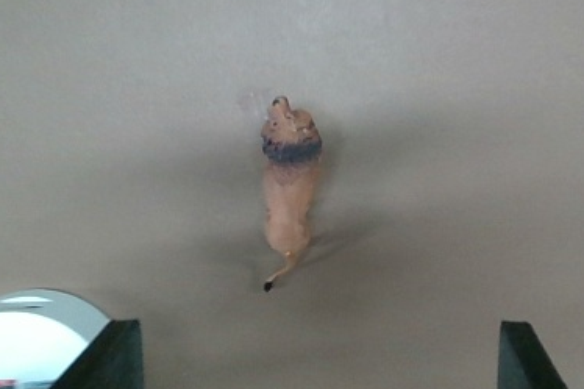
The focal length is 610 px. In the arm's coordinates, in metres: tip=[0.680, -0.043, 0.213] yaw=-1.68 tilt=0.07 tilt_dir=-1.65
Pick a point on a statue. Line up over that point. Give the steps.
Statue: pixel (289, 191)
Going straight down, the gripper lands at: (321, 173)
Gap right in the image ≈ -0.018 m
Gap up in the image ≈ 0.001 m
Image right, in the arm's axes = (cos(yaw), sin(yaw)) = (cos(-1.68), sin(-1.68)) = (-0.109, -0.994)
Image up, in the arm's axes = (-sin(yaw), cos(yaw)) = (0.994, -0.109)
Move = gap right × image right + gap up × image up = -0.018 × (-0.109, -0.994) + 0.001 × (0.994, -0.109) = (0.003, 0.018) m
New position = tip + move = (0.680, -0.043) + (0.003, 0.018) = (0.683, -0.025) m
Length of the move = √(0.003² + 0.018²) = 0.018 m
Already lined up (within 0.02 m)? 0.018 < 0.02, so yes
